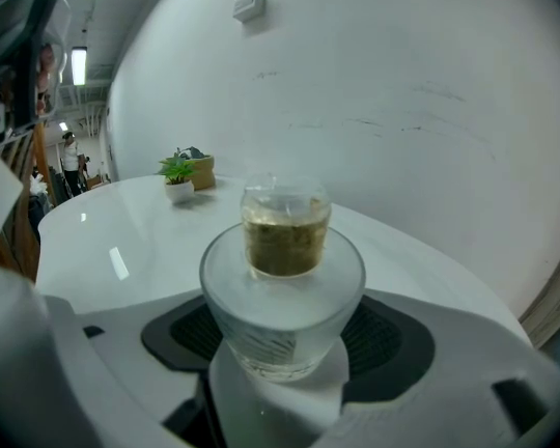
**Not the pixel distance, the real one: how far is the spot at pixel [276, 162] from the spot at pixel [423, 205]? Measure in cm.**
39.0

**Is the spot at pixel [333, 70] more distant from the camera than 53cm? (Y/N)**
N

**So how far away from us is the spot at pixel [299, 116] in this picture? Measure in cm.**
33.8

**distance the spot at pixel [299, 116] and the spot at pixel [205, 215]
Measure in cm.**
32.0

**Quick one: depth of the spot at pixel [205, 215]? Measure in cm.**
27.4

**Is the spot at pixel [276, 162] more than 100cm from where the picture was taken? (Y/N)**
N

